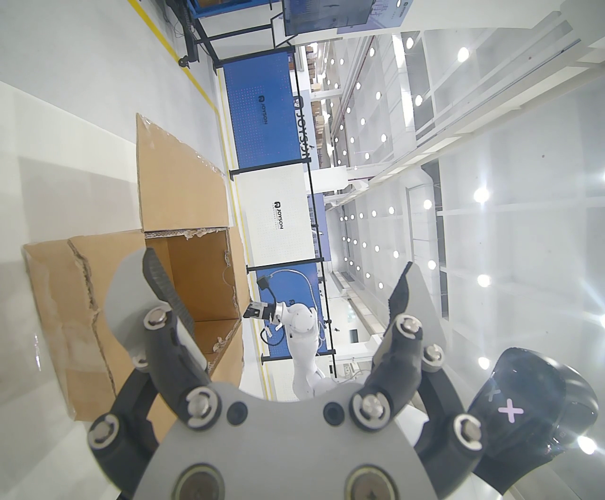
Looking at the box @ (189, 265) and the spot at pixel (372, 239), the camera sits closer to the box @ (189, 265).
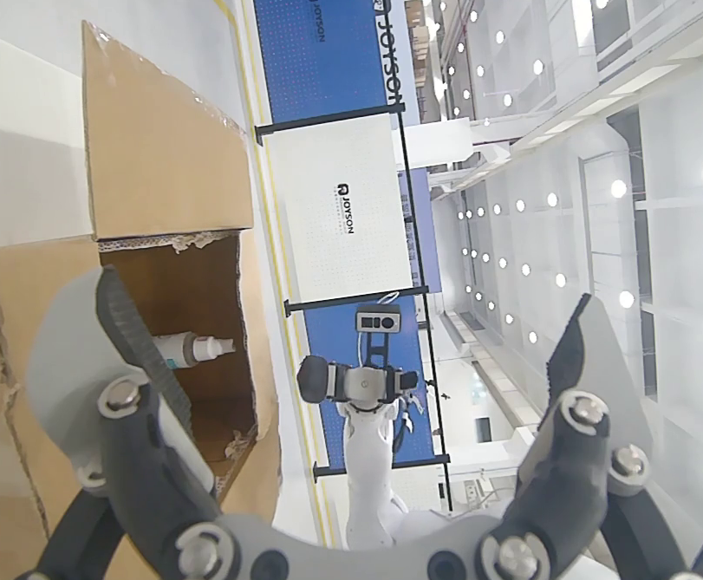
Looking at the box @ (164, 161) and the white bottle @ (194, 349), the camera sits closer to the box.
